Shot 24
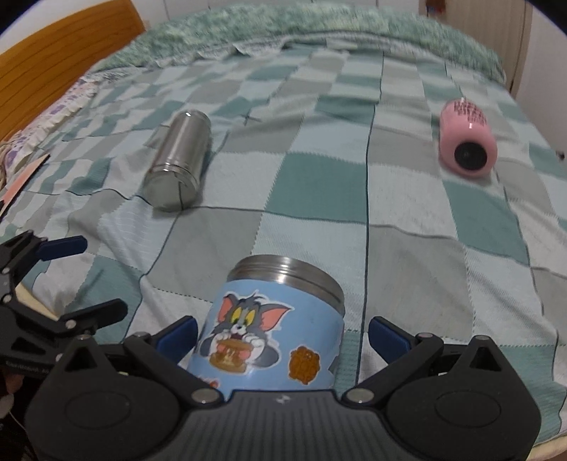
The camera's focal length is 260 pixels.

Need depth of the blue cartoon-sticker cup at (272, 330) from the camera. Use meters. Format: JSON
{"result_m": 0.12}
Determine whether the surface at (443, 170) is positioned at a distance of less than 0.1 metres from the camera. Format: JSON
{"result": false}
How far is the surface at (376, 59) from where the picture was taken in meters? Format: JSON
{"result_m": 0.56}
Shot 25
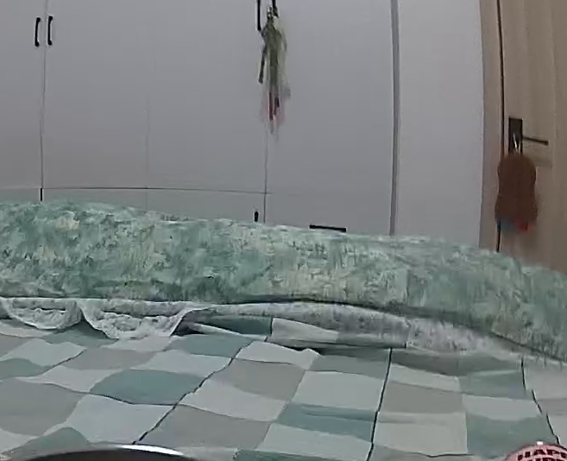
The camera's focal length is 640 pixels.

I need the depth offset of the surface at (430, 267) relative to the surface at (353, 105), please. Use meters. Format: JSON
{"result_m": -1.13}
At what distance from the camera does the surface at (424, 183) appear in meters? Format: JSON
{"result_m": 2.12}
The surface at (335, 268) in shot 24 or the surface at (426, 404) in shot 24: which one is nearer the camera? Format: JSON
{"result": "surface at (426, 404) in shot 24"}
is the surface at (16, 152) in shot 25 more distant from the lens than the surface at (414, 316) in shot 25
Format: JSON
{"result": true}
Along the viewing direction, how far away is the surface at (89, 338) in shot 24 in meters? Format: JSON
{"result_m": 0.07}
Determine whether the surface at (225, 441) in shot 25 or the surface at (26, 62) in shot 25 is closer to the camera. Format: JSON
{"result": "surface at (225, 441) in shot 25"}
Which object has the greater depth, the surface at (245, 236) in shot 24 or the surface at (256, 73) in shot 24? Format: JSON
{"result": "surface at (256, 73) in shot 24"}
